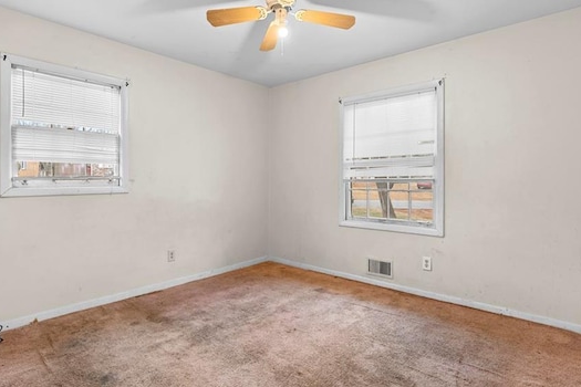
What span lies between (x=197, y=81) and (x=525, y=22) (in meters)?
3.22

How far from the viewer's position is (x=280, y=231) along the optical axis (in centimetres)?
486

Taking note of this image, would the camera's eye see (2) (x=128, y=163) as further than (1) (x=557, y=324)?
Yes

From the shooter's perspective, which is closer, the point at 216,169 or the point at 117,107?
the point at 117,107

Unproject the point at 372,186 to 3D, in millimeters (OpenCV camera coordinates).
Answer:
(923, -84, 4007)

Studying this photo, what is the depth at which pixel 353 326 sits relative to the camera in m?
2.87

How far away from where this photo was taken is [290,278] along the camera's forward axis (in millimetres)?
4167

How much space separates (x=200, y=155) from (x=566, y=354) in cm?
368

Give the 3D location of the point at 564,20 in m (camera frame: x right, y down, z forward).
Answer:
(2.14, -1.35, 2.75)

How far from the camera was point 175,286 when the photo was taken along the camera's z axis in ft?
12.5

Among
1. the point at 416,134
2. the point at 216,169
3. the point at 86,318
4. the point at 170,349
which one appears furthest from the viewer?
the point at 216,169

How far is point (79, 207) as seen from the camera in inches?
123

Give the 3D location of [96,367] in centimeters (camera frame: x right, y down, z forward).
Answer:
(-121, 108, 222)

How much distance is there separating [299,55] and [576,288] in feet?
10.3

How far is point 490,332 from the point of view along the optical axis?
2767mm

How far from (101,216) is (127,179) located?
1.39 feet

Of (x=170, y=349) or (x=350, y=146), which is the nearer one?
(x=170, y=349)

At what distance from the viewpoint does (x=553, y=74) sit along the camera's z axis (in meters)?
2.81

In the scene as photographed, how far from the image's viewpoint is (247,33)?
3095 mm

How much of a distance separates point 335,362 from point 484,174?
6.90 feet

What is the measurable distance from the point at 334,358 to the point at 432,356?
2.14 feet

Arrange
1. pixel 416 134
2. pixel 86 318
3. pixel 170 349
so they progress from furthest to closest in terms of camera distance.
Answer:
pixel 416 134 → pixel 86 318 → pixel 170 349

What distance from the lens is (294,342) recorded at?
2.59 m
